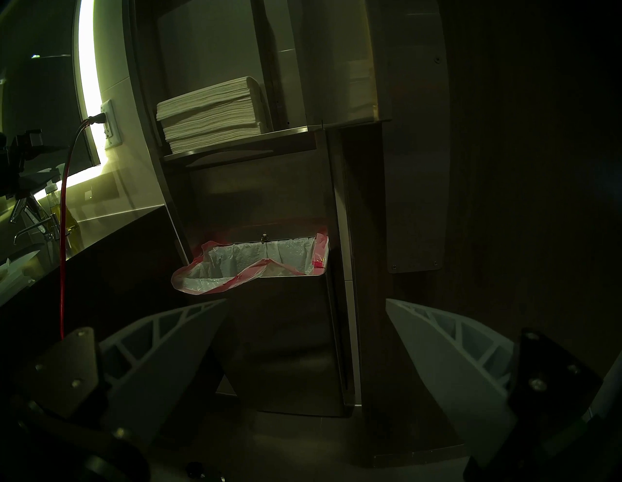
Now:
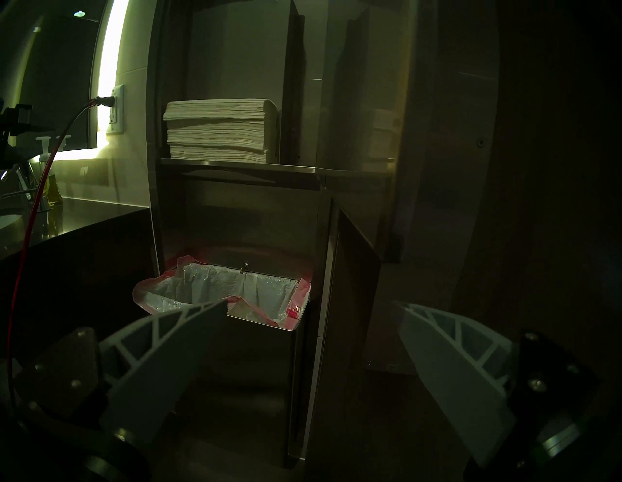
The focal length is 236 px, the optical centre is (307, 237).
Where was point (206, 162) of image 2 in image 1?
[207, 148]
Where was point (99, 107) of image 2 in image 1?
[93, 126]
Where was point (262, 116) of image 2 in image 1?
[247, 92]
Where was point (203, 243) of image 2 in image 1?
[221, 226]
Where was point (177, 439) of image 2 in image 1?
[239, 417]
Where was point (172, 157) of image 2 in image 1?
[174, 152]
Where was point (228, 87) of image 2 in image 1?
[209, 75]
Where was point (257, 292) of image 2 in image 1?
[280, 256]
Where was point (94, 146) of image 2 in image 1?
[98, 163]
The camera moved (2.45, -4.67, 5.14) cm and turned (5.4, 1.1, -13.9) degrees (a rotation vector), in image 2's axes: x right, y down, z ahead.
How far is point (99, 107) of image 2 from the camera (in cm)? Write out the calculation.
Same point in image 1: (93, 126)
Lens distortion: too large to triangulate
Depth ≈ 46.0 cm
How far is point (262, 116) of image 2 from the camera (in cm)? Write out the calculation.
Same point in image 1: (247, 92)
Lens distortion: too large to triangulate
Depth ≈ 43.9 cm
